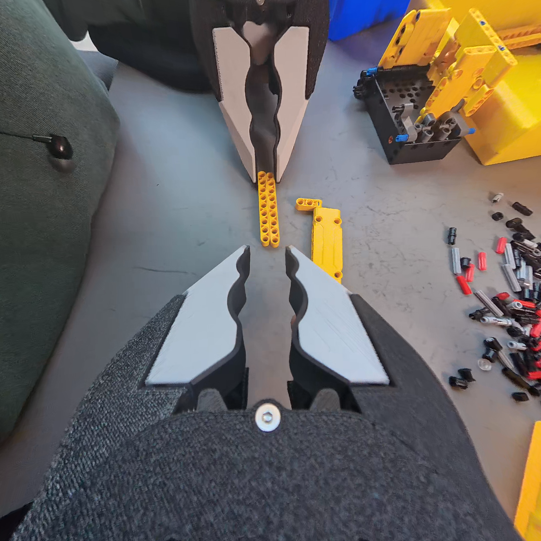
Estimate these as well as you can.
1. what's the real distance point (190, 155) to point (439, 30)
In mm, please.
248 mm
2. what is distance of point (228, 68) to the camera
In mm, please.
164 mm
3. Find the distance between point (55, 137) and point (228, 68). In mm, please.
126 mm
4. depth from camera for point (331, 340)
In mm, please.
75 mm
